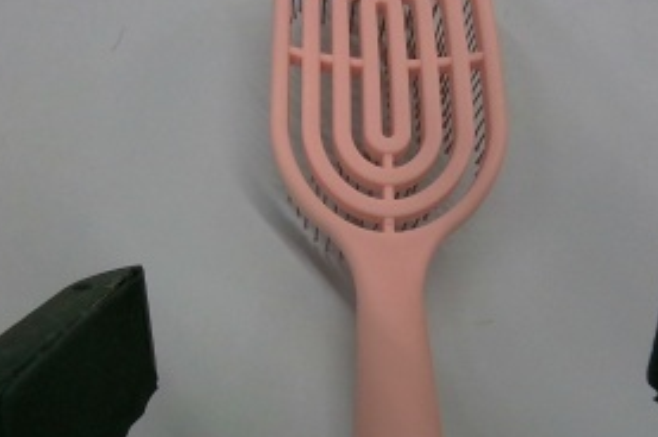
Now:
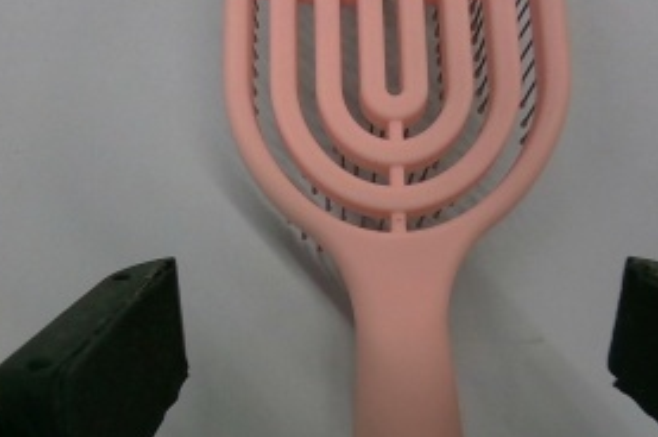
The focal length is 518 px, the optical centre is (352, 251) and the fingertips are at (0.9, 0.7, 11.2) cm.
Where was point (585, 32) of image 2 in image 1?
[523, 102]
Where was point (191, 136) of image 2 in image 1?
[229, 162]
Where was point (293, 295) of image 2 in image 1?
[306, 285]
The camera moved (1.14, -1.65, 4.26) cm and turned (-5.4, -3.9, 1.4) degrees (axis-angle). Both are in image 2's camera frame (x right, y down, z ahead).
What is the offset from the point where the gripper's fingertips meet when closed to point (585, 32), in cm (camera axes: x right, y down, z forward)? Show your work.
In image 1: (523, 102)
Lens distortion: small
With the camera's turn undone = (523, 102) rotated by (5.4, 3.9, -1.4) degrees = (565, 38)
Parallax in x = 565 - 585 = -20 px
Pixels from centre = 565 - 352 = 213 px
Depth = (focal length * move right - pixels from centre * move ahead) / parallax = (518 * 1.14 - 213 * 4.26) / (-20) = (590.52 - 907.38) / (-20) = -316.86 / (-20) = 15.8 cm
Right of the camera = (x - centre x) * depth / focal length = (585 - 352) * 15.8 / 518 = 7.1 cm
Down from the camera = (y - centre y) * depth / focal length = (32 - 251) * 15.8 / 518 = -6.7 cm
From the fingertips = (right, down, depth) - fingertips = (7.1, -6.7, 15.8) - (0.9, 0.7, 11.2) = (6.2, -7.4, 4.6) cm
Between the fingers? no
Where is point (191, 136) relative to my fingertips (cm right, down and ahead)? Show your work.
In image 1: (229, 162)
Lens distortion: small
With the camera's turn undone = (229, 162) rotated by (5.4, 3.9, -1.4) degrees = (261, 115)
Parallax in x = 261 - 191 = 70 px
Pixels from centre = 261 - 352 = -91 px
Depth = (focal length * move right - pixels from centre * move ahead) / parallax = (518 * 1.14 - (-91) * 4.26) / 70 = (590.52 - (-387.66)) / 70 = 978.18 / 70 = 14.0 cm
Right of the camera = (x - centre x) * depth / focal length = (191 - 352) * 14.0 / 518 = -4.4 cm
Down from the camera = (y - centre y) * depth / focal length = (136 - 251) * 14.0 / 518 = -3.1 cm
From the fingertips = (right, down, depth) - fingertips = (-4.4, -3.1, 14.0) - (0.9, 0.7, 11.2) = (-5.3, -3.8, 2.8) cm
Between the fingers? no
